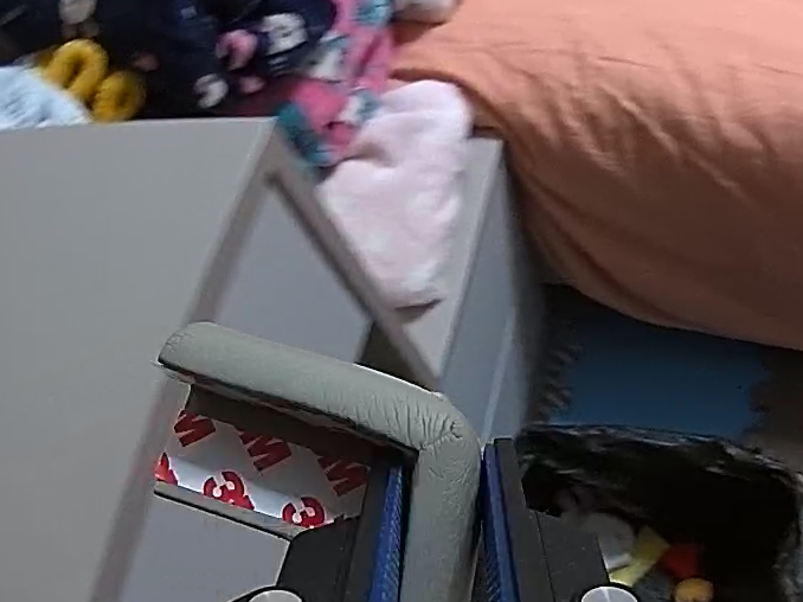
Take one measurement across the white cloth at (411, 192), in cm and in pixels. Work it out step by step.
Physical size: about 12.3 cm
Edges: (329, 173), (460, 204)
Size in the image = sqrt((460 - 329)^2 + (204 - 173)^2) = 135 px
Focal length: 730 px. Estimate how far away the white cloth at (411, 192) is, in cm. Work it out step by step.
Depth = focal length * physical size / size in the image = 730 * 12.3 / 135 = 66.5 cm
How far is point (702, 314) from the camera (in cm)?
86.9
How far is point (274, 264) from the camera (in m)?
0.36
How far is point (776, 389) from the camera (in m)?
0.94
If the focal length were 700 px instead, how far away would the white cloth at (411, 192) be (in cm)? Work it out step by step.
Depth = focal length * physical size / size in the image = 700 * 12.3 / 135 = 63.8 cm
